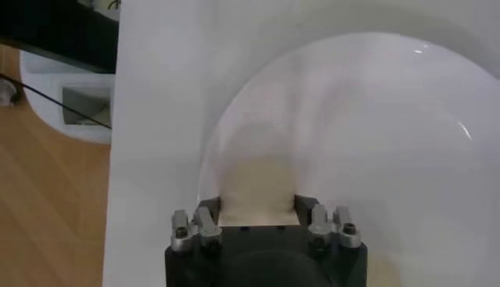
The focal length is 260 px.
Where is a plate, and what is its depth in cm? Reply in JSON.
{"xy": [367, 132], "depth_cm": 25.0}
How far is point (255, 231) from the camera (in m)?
0.163
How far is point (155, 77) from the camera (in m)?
0.281
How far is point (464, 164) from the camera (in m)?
0.239
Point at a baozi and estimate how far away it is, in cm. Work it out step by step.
Position in the image: (258, 187)
Edges: (220, 192), (294, 189)
Span in the image = sqrt((294 - 220)**2 + (192 - 189)**2) = 74 px
True span ~ 7.2 cm
Depth = focal length * true span / span in the image = 260 * 7.2 / 74 = 25.3 cm
